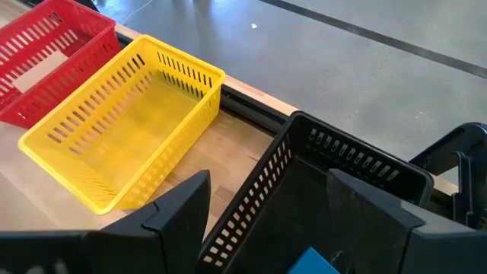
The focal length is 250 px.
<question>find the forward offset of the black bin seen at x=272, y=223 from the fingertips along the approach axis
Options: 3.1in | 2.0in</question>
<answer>3.1in</answer>
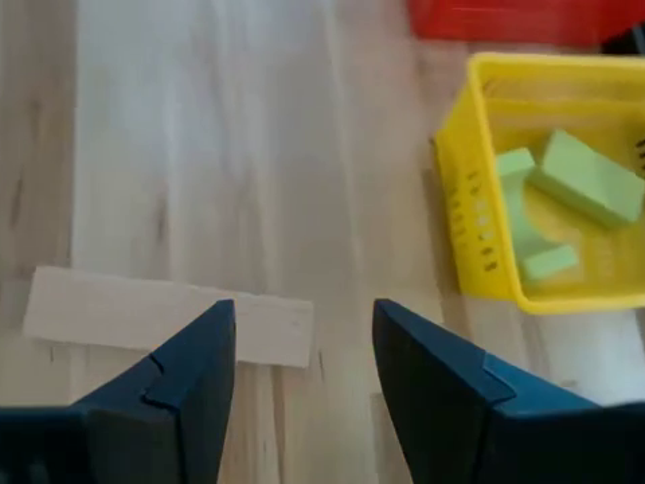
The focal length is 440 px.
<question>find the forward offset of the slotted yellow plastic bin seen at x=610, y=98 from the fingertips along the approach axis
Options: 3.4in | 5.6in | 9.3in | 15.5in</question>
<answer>5.6in</answer>
